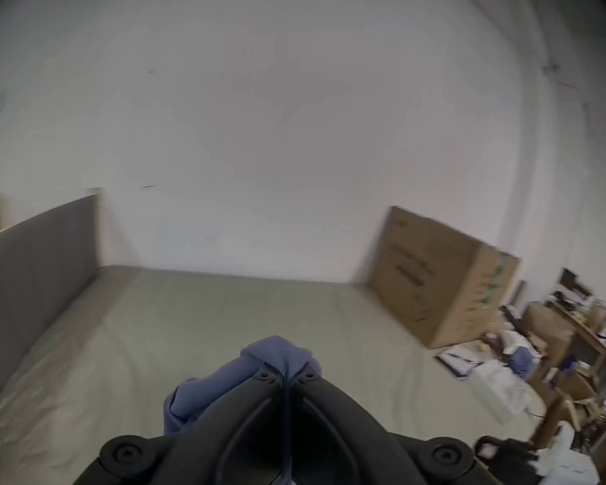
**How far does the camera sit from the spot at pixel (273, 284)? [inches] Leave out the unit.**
43.8

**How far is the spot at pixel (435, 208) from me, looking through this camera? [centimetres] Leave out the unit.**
132.1

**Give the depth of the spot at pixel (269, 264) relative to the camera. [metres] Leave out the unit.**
1.151

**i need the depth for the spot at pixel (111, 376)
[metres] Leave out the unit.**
0.375

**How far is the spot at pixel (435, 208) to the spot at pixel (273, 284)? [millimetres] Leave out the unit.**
1114

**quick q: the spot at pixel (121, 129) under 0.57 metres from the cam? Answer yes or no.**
No.

